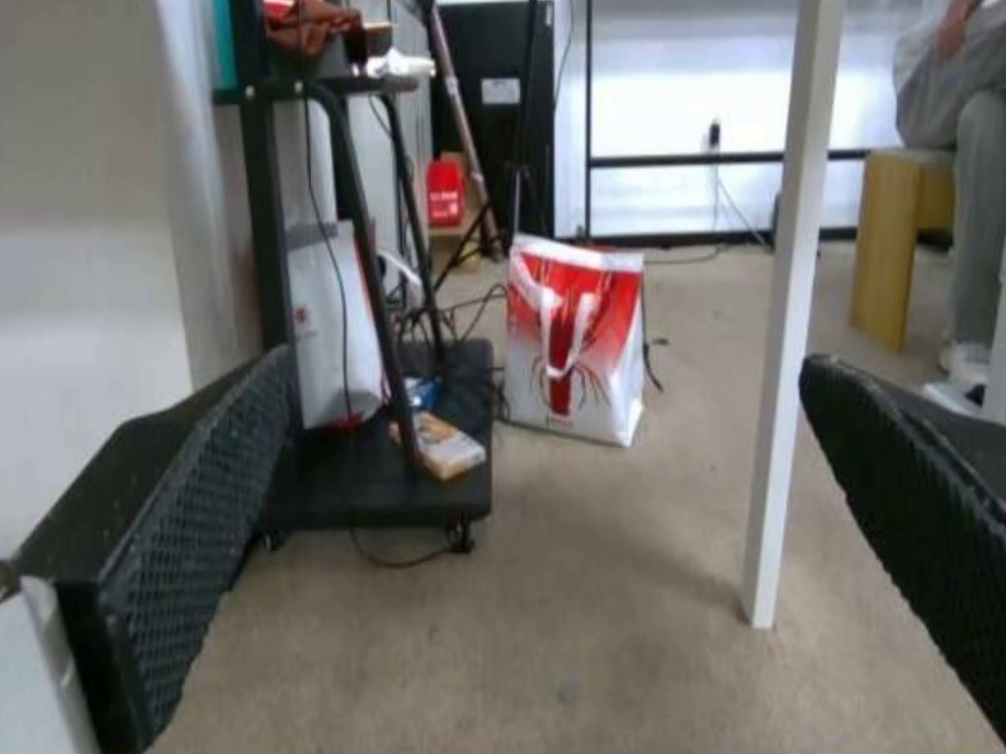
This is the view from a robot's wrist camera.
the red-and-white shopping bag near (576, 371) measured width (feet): 0.9
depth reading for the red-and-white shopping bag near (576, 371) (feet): 4.2
